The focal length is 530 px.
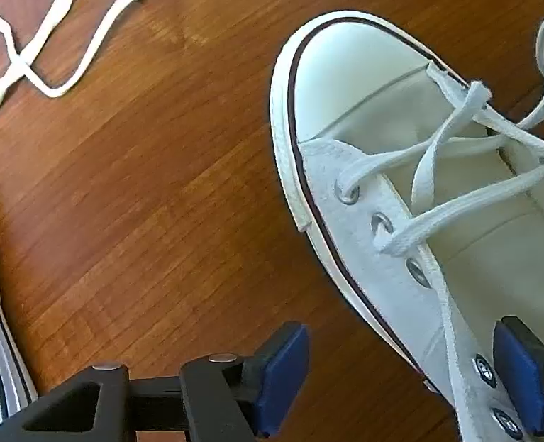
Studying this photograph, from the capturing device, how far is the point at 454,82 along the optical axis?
0.185 metres

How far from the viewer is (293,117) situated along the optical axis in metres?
0.206

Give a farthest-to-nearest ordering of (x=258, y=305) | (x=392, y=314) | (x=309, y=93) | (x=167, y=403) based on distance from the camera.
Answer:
(x=258, y=305) → (x=309, y=93) → (x=392, y=314) → (x=167, y=403)

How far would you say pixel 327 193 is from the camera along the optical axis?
0.194m

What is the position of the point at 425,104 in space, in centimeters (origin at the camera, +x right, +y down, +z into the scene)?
(5.6, -4.3, 18.9)

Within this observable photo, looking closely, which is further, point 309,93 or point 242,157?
point 242,157

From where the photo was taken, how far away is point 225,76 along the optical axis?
0.266 metres

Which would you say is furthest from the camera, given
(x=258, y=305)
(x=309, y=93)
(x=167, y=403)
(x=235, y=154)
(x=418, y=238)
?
(x=235, y=154)

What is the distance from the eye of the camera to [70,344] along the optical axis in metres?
0.239

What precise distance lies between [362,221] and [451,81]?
0.063 m

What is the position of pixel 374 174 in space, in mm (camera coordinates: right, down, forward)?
(33, -15, 170)

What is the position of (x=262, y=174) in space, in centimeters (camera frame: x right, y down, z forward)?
(-0.4, -2.1, 24.4)

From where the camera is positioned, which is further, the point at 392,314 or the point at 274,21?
the point at 274,21

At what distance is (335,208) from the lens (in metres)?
0.192

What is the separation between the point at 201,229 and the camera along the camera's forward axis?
0.242 meters

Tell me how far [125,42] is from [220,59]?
6.4 cm

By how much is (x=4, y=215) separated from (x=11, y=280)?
37 mm

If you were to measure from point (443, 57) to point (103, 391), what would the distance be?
0.223 m

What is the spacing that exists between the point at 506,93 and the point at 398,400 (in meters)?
0.152

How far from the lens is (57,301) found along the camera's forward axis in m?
0.247

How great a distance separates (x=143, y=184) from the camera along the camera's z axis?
25.6 centimetres

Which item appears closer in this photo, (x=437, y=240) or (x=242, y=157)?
(x=437, y=240)

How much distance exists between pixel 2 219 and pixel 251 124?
0.149m
